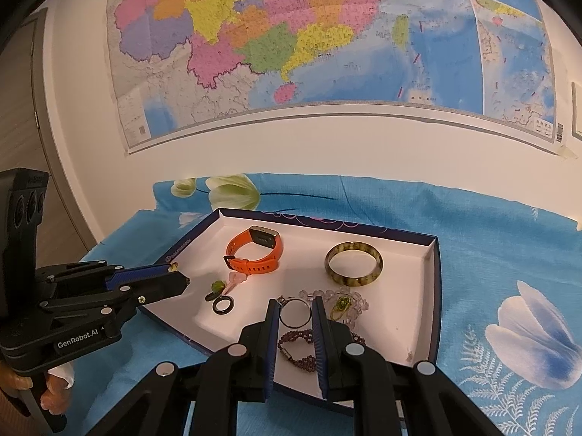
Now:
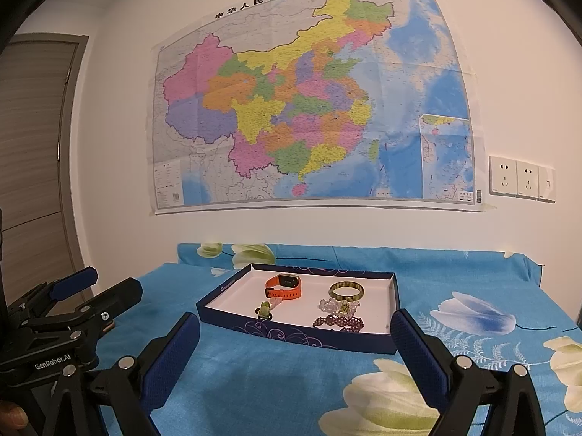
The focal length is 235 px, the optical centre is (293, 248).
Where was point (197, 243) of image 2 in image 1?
[170, 180]
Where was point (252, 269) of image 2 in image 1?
[221, 216]
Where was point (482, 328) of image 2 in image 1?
[547, 372]
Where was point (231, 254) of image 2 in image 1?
[206, 191]
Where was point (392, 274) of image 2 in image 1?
[433, 239]
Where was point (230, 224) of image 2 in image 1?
[202, 152]
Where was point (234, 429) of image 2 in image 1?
out of view
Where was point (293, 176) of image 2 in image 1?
[274, 75]
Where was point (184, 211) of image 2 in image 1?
[153, 145]
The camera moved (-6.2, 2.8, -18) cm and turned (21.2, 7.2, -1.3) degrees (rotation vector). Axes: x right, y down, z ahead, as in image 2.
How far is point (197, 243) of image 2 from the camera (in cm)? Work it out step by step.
In image 1: (170, 180)
Lens distortion: too large to triangulate
Estimated depth: about 65.5 cm
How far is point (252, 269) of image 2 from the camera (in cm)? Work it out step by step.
In image 1: (221, 216)
Lens distortion: small
Corrected for the turn = (221, 216) rotated by (-21.2, -7.2, 1.3) degrees = (185, 303)
Parallax in x = 185 - 252 = -67 px
Pixels from centre = 185 - 293 = -108 px
Depth = (focal length * move right - pixels from centre * move ahead) / parallax = (235 * (-6.2) - (-108) * (-18)) / (-67) = (-1457 - 1944) / (-67) = -3401 / (-67) = 50.8 cm
